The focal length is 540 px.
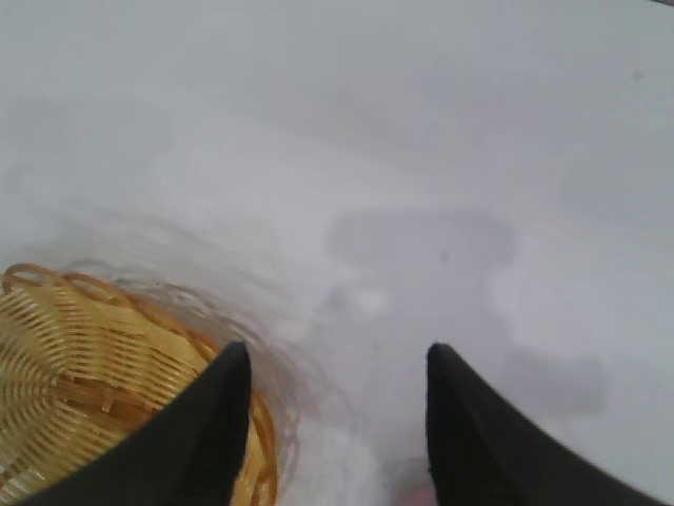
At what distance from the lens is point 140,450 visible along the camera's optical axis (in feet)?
0.256

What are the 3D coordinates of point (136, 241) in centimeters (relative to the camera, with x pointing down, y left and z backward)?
(0.0, 10.0, -26.5)

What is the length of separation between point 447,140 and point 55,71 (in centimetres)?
20.3

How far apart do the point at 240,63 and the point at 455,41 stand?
103 mm

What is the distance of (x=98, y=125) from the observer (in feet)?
0.897

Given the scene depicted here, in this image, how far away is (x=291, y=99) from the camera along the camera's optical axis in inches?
10.18

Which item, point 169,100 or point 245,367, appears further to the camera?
point 169,100

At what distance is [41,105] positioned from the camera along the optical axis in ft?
0.918

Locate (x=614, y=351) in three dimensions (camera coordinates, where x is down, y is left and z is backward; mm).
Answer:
(45, -113, -225)

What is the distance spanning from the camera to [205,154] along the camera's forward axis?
0.863 ft

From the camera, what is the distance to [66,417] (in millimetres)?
249

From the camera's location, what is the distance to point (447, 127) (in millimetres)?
245

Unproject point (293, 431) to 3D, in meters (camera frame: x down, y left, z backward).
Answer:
(0.086, 0.021, -0.245)

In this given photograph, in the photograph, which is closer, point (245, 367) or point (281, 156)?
point (245, 367)

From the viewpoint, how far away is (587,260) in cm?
23.0

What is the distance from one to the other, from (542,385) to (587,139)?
10.7 cm

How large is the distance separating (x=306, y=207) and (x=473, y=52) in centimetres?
10.3

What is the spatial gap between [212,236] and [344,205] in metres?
0.066

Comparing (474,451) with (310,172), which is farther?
(310,172)

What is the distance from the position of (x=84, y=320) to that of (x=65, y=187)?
0.073 metres

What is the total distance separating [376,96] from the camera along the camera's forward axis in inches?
9.92
